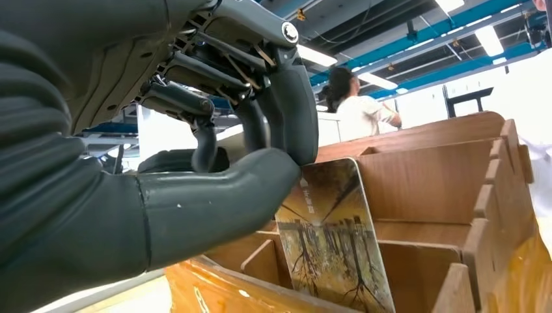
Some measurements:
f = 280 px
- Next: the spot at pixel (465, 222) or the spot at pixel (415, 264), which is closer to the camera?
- The spot at pixel (415, 264) is the nearer one.
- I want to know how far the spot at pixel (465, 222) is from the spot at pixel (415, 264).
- It's about 3.4 inches.
